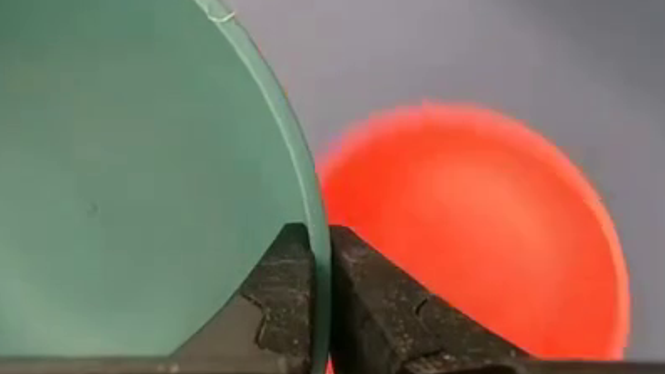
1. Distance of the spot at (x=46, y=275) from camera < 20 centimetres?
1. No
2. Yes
2
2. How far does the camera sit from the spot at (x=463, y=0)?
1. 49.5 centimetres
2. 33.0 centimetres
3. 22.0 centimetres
2
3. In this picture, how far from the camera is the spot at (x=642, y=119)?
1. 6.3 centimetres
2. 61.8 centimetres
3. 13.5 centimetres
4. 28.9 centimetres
4
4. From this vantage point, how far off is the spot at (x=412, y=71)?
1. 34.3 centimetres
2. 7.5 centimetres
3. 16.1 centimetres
1
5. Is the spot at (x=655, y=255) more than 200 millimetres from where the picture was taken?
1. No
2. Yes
2
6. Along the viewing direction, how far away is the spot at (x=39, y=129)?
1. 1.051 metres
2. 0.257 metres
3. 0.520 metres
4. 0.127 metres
4
